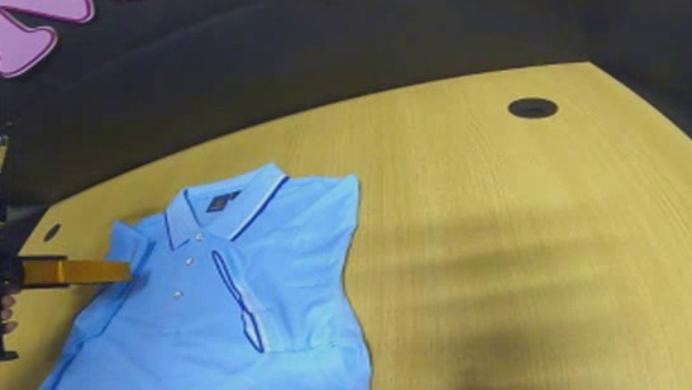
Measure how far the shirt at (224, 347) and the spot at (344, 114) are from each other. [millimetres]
399 mm

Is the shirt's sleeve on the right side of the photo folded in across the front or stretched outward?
Folded in across the front

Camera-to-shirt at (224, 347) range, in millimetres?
325 mm

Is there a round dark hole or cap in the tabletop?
Yes, there is

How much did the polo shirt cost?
Can't tell from the photo

